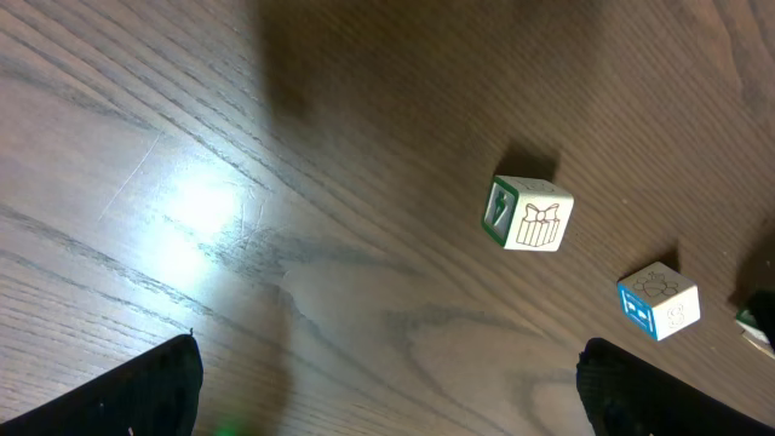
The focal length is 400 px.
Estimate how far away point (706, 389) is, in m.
0.32
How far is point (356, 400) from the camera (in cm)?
24.8
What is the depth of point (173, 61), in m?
0.16
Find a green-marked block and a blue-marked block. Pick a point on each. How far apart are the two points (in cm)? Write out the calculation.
Green-marked block: pixel (529, 213), depth ~ 18.5 cm
Blue-marked block: pixel (659, 302), depth ~ 23.0 cm
Offset in the image plane ~ 10.6 cm
Depth offset = 23.0 - 18.5 = 4.5 cm
Total distance = sqrt(offset in the image plane**2 + depth offset**2) = sqrt(10.6**2 + 4.5**2) = 11.5 cm
